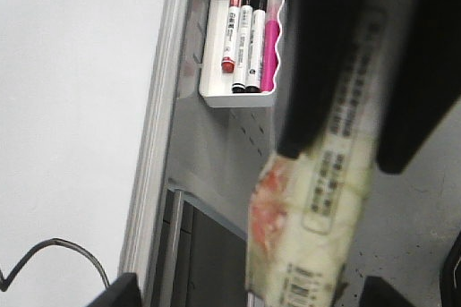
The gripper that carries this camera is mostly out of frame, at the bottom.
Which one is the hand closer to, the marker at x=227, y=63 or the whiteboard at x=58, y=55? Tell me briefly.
closer: the whiteboard
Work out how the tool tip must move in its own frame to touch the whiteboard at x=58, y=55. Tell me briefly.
Go 11.5 cm left, 4.8 cm up and 18.7 cm forward.
